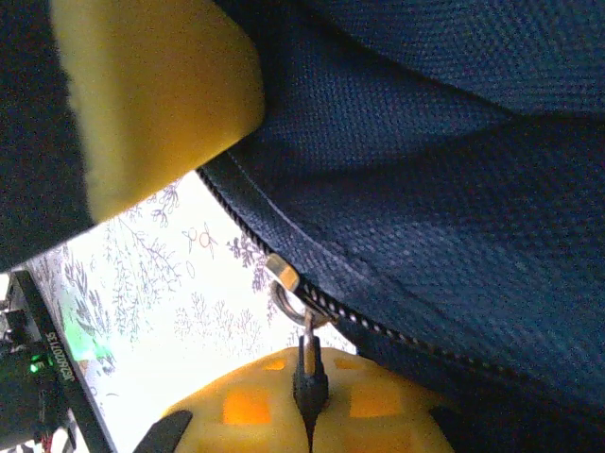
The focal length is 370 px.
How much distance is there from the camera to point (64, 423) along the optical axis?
243 millimetres

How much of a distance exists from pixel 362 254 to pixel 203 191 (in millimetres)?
112

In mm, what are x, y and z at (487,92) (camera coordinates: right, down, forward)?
(34, -25, 68)

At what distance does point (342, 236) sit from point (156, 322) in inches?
5.94

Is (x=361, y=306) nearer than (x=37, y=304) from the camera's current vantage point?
Yes

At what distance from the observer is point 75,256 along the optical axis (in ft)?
0.824

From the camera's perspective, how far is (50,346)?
0.861 ft

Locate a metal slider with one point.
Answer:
(282, 274)

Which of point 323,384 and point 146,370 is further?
point 146,370

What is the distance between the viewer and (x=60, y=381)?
24.6 cm

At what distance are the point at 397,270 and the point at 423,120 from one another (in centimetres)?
3.0

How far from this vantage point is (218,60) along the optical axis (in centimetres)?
6.0

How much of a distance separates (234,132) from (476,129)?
0.046m

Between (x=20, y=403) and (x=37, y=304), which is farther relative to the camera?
(x=37, y=304)

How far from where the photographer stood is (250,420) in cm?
6.3

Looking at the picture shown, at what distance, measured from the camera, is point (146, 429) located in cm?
19.8

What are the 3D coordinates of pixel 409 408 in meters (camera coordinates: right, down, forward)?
(0.018, 0.031, 0.063)

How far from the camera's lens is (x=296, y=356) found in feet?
0.279
